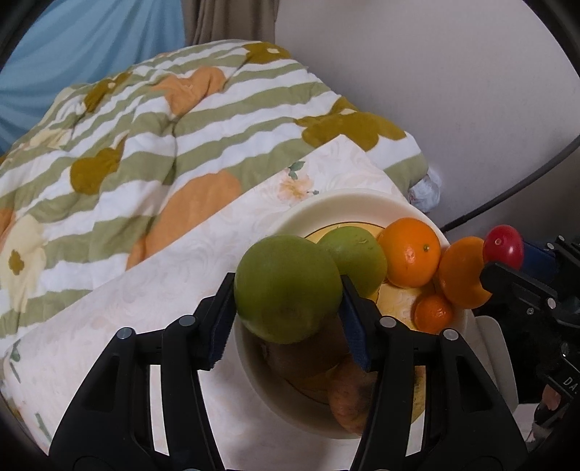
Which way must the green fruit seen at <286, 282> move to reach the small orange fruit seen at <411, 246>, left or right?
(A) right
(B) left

A

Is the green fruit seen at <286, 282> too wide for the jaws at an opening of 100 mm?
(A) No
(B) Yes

A

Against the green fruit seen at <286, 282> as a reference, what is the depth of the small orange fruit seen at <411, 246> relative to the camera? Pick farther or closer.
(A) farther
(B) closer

A

